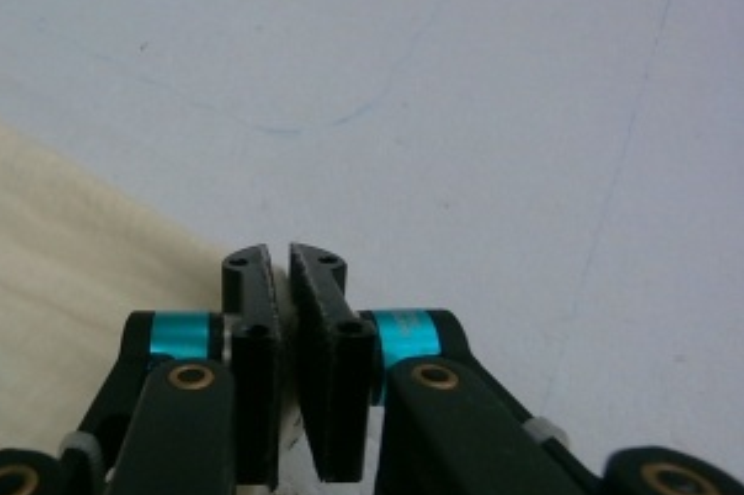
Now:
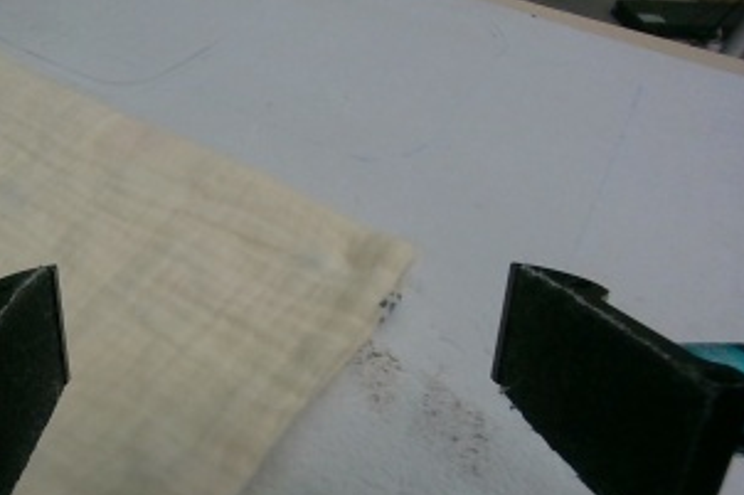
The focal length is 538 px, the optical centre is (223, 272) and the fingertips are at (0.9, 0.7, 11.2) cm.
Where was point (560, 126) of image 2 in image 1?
[562, 63]
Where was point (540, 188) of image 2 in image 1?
[536, 167]
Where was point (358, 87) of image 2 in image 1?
[276, 11]
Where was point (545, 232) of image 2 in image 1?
[544, 246]
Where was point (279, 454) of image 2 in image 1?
out of view
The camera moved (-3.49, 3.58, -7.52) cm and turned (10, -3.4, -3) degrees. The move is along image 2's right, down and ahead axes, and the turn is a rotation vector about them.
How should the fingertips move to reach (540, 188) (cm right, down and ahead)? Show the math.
Same point in image 1: (536, 167)
Lens distortion: small
Corrected for the turn = (536, 167) rotated by (-10, 3.4, 3) degrees = (578, 278)
Parallax in y = 278 - 188 = 90 px
Pixels from centre = 278 - 272 = 6 px
Depth = (focal length × move down - pixels from centre × move ahead) / parallax = (538 × 3.58 - 6 × (-7.52)) / 90 = (1926.04 - (-45.12)) / 90 = 1971.16 / 90 = 21.9 cm
Right of the camera ≈ 13.0 cm
Down from the camera ≈ -3.5 cm
Offset = (right, down, depth) - fingertips = (13.0, -3.5, 21.9) - (0.9, 0.7, 11.2) = (12.1, -4.2, 10.7) cm
Between the fingers? no
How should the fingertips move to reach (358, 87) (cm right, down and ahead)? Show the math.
Same point in image 1: (276, 11)
Lens distortion: small
Corrected for the turn = (276, 11) rotated by (-10, 3.4, 3) degrees = (315, 121)
Parallax in x = 315 - 358 = -43 px
Pixels from centre = 315 - 223 = 92 px
Depth = (focal length × move right - pixels from centre × move ahead) / parallax = (538 × (-3.49) - 92 × (-7.52)) / (-43) = (-1877.62 - (-691.84)) / (-43) = -1185.78 / (-43) = 27.6 cm
Right of the camera = (x - centre x) × depth / focal length = (358 - 223) × 27.6 / 538 = 6.9 cm
Down from the camera = (y - centre y) × depth / focal length = (87 - 272) × 27.6 / 538 = -9.5 cm
Offset = (right, down, depth) - fingertips = (6.9, -9.5, 27.6) - (0.9, 0.7, 11.2) = (6.0, -10.2, 16.4) cm
Between the fingers? no
